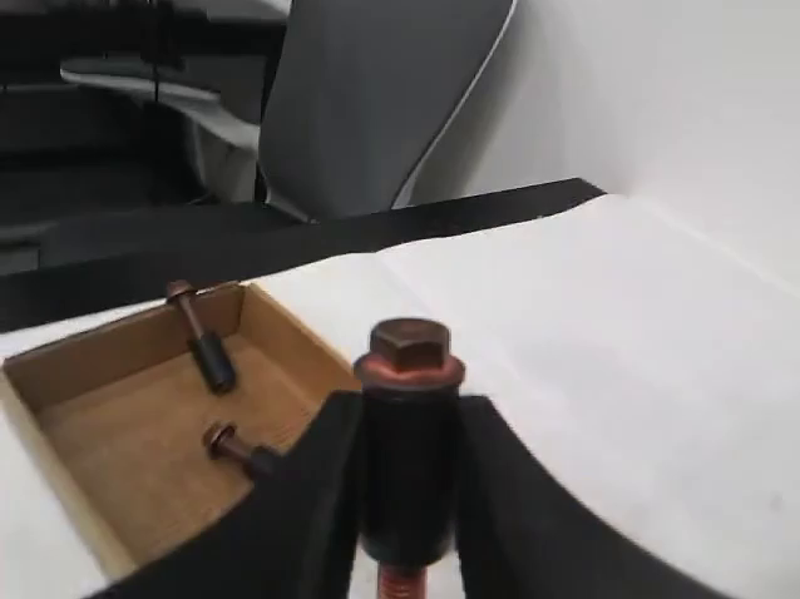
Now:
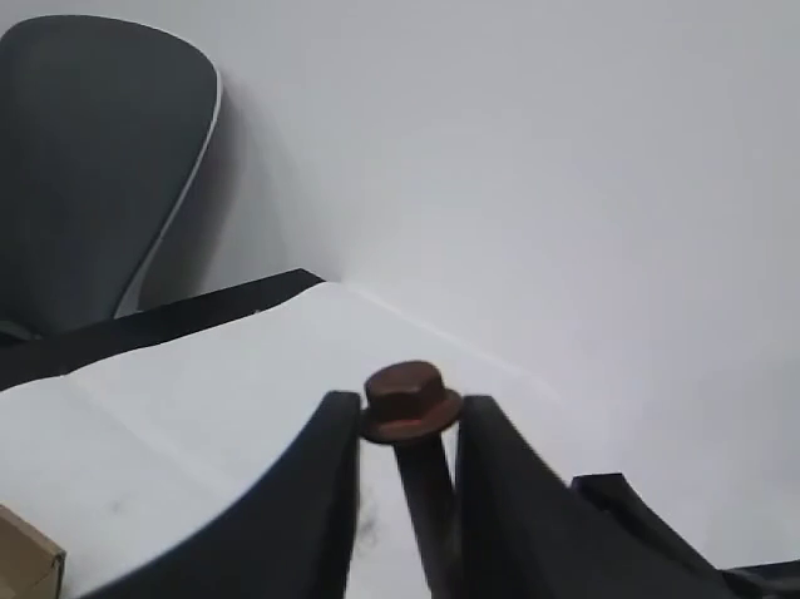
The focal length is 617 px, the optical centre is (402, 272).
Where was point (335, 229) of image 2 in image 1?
[626, 137]
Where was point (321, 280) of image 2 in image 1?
[603, 191]
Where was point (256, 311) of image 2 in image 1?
[539, 216]
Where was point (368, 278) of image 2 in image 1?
[658, 195]
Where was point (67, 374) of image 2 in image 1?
[373, 252]
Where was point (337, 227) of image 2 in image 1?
[630, 134]
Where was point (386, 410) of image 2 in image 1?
moved
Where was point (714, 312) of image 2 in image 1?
out of view
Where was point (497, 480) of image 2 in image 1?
on the gripper
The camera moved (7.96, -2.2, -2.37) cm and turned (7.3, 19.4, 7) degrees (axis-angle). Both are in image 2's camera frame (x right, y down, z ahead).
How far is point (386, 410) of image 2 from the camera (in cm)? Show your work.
In image 1: it moved, so can't triangulate
Estimated depth ≈ 11.1 cm
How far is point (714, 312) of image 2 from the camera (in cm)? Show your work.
In image 1: out of view, so can't triangulate
Estimated depth ≈ 60.2 cm
